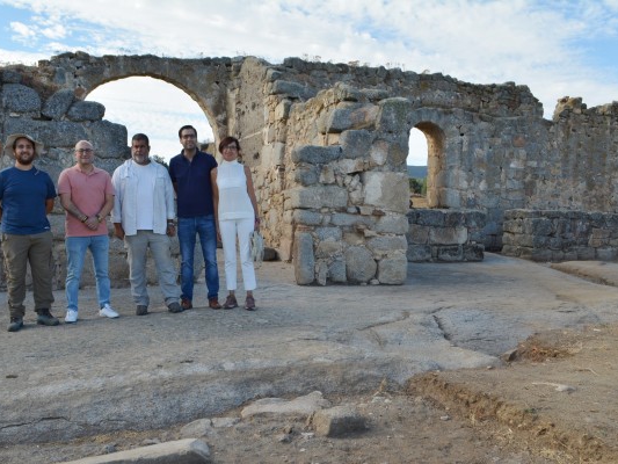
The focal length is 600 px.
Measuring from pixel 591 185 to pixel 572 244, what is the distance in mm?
5832

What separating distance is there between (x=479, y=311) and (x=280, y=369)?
2.64 m

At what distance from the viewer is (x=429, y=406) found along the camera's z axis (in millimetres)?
3339

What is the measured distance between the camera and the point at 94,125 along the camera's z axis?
20.2ft

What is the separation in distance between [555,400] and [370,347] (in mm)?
1277

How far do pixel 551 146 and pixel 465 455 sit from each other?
14.3 meters

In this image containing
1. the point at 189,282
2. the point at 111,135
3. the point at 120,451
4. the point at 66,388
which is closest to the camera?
the point at 120,451

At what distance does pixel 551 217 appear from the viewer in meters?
11.5

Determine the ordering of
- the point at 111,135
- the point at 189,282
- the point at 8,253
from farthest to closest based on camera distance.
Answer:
the point at 111,135 > the point at 189,282 > the point at 8,253

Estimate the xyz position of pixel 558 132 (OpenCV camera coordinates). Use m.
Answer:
(6.36, -2.54, 15.81)

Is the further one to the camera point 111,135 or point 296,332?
point 111,135

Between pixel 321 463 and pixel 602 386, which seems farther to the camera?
pixel 602 386

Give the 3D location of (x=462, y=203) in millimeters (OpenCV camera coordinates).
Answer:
(3501, -652, 14046)

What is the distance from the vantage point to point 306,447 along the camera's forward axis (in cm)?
279

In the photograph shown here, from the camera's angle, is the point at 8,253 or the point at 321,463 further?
the point at 8,253

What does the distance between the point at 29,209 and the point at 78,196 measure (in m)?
0.45

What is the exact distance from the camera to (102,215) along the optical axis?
15.9 ft

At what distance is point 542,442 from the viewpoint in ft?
9.33

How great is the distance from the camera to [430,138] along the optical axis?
14.5m

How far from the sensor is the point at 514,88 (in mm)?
15228

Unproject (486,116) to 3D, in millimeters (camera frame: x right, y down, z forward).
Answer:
(4173, -2723, 14481)

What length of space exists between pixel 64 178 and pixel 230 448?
299 cm

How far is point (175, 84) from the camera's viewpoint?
1313 cm
